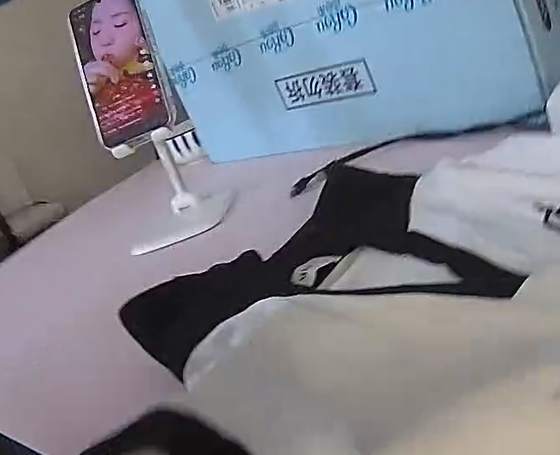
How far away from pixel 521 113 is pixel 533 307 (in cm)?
28.3

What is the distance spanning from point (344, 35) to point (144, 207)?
322mm

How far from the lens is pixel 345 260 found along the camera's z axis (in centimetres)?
40.6

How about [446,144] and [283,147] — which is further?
[283,147]

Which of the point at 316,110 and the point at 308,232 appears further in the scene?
the point at 316,110

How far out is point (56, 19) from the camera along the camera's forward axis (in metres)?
1.933

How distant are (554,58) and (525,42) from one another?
0.135 feet

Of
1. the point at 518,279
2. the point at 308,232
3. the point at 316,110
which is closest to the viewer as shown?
the point at 518,279

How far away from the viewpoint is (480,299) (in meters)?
0.293

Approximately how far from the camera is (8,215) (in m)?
1.812

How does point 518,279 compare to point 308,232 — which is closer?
point 518,279

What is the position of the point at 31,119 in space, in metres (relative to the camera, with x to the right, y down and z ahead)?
(-0.765, -0.358, 1.882)

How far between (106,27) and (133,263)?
239mm

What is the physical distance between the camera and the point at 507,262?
332 mm

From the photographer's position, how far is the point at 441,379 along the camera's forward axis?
0.249 m

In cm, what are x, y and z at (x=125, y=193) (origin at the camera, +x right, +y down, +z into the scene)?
(-21.5, -5.1, 88.4)

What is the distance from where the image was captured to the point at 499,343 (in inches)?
10.21

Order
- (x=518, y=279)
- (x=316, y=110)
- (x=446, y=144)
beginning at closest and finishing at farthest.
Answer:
1. (x=518, y=279)
2. (x=446, y=144)
3. (x=316, y=110)

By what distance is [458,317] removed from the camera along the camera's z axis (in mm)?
281

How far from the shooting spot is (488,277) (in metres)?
0.324

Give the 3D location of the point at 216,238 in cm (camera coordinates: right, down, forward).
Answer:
(-5.6, 0.9, 56.9)

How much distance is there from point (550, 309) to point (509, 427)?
0.082 meters

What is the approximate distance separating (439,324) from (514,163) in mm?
188
